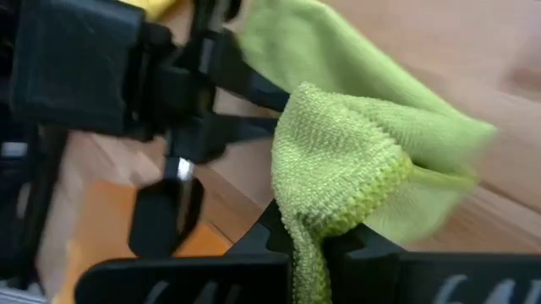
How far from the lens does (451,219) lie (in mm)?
144

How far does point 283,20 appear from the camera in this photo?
0.167 meters

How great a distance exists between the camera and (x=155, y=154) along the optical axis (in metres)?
0.309

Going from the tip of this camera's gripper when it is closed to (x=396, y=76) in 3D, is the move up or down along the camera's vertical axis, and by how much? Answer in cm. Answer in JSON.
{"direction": "up", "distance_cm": 6.0}

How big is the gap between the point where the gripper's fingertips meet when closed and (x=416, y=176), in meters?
0.063

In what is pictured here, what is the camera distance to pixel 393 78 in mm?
148

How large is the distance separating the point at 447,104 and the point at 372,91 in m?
0.039

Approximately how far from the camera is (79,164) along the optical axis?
433 mm

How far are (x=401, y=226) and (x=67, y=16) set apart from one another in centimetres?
17.2

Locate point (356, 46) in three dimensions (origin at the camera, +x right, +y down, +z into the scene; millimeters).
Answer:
(46, -61, 156)

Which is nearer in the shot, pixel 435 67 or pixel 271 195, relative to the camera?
pixel 435 67

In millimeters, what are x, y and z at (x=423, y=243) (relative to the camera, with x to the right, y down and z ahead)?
(82, 49, 150)

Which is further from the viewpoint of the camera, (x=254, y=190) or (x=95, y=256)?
(x=95, y=256)

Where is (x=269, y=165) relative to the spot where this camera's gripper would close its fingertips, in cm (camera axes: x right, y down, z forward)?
(-1.5, -0.9, 11.0)

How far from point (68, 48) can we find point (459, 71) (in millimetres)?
181

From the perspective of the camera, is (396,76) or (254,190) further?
(254,190)

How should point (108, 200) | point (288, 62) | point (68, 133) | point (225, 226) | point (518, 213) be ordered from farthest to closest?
point (68, 133), point (108, 200), point (225, 226), point (288, 62), point (518, 213)

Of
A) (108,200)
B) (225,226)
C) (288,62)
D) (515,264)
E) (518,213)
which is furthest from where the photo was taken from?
(108,200)

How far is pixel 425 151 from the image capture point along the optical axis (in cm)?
12.9

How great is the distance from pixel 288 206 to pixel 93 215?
271 millimetres

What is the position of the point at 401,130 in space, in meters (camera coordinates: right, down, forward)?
(0.056, -0.010, 0.123)

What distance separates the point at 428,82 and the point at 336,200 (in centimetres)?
12.0

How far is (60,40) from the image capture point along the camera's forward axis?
10.1cm

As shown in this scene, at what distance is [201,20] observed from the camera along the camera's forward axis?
0.479 ft

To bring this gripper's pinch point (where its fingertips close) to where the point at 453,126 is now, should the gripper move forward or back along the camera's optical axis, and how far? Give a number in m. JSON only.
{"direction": "forward", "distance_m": 0.023}

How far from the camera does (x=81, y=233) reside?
0.899 ft

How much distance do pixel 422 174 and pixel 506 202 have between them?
0.042m
